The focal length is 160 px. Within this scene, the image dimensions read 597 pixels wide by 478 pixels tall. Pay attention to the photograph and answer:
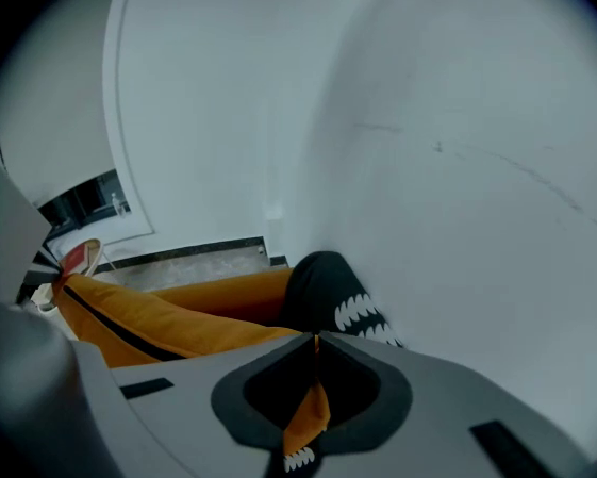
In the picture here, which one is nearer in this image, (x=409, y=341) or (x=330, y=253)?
(x=409, y=341)

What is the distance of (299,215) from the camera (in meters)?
0.622

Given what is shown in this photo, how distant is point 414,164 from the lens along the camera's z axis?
155 mm

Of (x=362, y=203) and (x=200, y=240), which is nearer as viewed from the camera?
(x=362, y=203)

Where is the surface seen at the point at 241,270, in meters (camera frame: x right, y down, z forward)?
(-0.408, 0.220, 1.102)

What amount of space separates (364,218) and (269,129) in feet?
2.586

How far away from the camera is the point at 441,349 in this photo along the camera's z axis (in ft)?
0.402

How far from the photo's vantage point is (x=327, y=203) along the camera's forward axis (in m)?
0.390

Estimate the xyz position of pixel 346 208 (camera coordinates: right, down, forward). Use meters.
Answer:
(0.095, -0.063, 0.313)

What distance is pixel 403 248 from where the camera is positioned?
7.28 inches

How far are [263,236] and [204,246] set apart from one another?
0.470 m

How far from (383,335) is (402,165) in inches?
9.91

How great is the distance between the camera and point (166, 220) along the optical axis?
98.3 cm

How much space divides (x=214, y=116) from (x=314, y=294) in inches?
38.54

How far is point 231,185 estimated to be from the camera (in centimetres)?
97.2

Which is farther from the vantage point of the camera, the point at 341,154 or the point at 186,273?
the point at 186,273

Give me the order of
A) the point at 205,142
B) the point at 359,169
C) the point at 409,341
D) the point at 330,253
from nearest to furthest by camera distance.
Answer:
the point at 409,341 → the point at 359,169 → the point at 330,253 → the point at 205,142

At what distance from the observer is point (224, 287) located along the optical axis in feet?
1.365

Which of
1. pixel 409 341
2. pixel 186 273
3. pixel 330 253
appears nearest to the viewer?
pixel 409 341

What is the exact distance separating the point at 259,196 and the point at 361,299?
967 mm

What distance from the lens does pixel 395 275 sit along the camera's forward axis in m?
0.203

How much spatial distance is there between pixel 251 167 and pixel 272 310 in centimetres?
84.1

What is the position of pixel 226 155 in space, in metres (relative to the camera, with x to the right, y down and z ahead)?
(-0.420, -0.478, 0.855)
